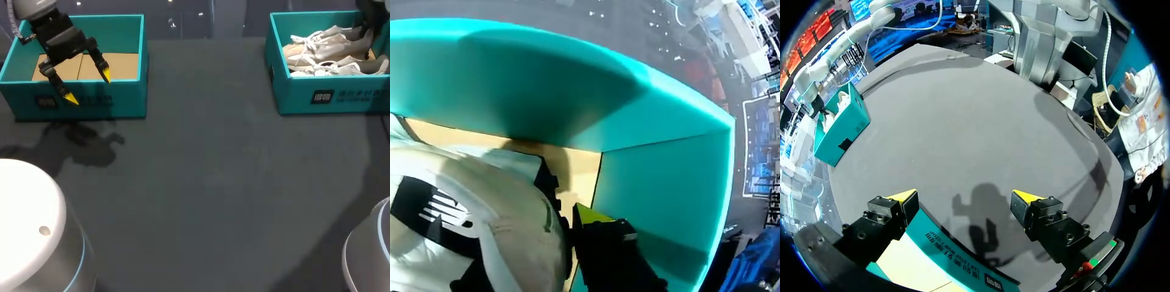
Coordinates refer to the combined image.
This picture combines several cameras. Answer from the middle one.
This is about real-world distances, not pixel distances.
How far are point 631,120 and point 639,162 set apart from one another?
0.181ft

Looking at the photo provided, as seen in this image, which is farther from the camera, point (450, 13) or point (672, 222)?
point (450, 13)

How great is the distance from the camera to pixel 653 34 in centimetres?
24.9

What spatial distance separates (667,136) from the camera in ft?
0.304

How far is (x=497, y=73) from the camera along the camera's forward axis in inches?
1.88

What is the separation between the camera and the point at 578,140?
131mm

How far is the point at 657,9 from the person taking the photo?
10.64 inches

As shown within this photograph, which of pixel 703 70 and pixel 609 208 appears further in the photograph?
pixel 703 70

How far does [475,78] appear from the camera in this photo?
0.050m

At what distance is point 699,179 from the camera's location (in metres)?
0.075

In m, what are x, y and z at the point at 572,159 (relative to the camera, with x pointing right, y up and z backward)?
(-0.011, -0.013, -0.173)

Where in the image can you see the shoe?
(451, 198)

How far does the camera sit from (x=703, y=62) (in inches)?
11.88

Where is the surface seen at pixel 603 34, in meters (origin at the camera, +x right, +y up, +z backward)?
(0.029, 0.148, -0.212)

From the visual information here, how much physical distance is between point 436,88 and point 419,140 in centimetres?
11.6

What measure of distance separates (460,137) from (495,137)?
3.4cm

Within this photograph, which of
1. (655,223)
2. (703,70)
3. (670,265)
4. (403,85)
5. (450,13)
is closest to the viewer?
(403,85)

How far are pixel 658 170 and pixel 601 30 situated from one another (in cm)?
20.0
